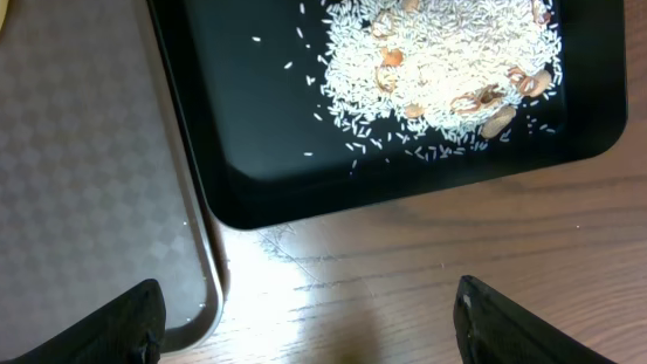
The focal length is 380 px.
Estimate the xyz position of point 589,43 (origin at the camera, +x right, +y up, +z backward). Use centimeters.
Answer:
(17.5, 9.1, -25.7)

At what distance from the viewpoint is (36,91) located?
0.825 feet

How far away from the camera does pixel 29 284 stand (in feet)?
0.928

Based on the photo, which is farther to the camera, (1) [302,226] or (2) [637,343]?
(2) [637,343]

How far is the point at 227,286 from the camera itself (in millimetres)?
298

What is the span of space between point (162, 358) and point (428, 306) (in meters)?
0.223

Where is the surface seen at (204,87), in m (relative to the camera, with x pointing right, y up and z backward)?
(-0.083, 0.066, -0.259)

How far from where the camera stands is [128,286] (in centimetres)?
28.9

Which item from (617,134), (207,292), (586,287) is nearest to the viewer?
(617,134)

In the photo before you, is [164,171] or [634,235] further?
[634,235]

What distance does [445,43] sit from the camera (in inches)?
10.30

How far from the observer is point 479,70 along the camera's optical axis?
0.267 metres

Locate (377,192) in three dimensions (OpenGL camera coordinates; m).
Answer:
(0.038, -0.007, -0.272)

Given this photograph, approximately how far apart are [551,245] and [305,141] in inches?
8.36

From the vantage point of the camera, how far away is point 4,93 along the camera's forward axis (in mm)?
250

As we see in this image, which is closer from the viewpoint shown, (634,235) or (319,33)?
(319,33)

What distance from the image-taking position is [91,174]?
267 millimetres

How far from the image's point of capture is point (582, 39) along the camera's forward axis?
0.259m

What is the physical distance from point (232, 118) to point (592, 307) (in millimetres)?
329

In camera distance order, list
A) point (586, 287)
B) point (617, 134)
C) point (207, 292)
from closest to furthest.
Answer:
point (617, 134) → point (207, 292) → point (586, 287)

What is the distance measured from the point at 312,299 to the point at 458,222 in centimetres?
12.8

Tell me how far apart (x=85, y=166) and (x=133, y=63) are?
8.3 cm

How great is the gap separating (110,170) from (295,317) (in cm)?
18.2
